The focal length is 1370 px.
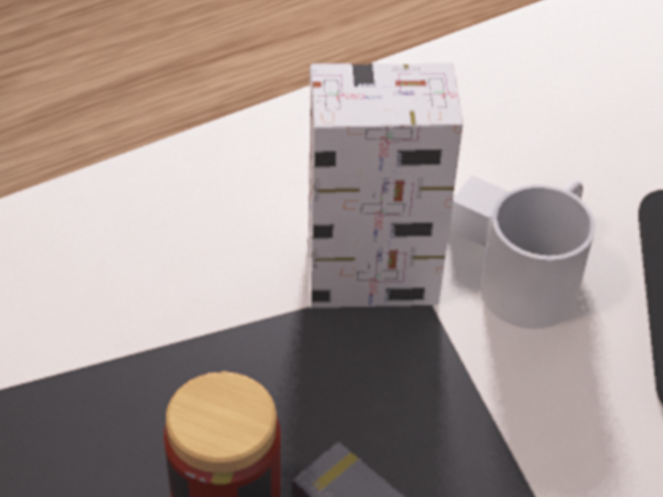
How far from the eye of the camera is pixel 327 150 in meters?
0.884

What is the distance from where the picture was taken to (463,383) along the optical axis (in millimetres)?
958

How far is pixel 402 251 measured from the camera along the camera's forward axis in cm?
96.0

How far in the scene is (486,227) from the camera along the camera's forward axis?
103.2 cm

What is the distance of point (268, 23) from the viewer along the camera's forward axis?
233.9cm

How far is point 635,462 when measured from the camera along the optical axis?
0.918 m

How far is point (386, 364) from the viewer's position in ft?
3.174

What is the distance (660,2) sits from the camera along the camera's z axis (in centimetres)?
125.3
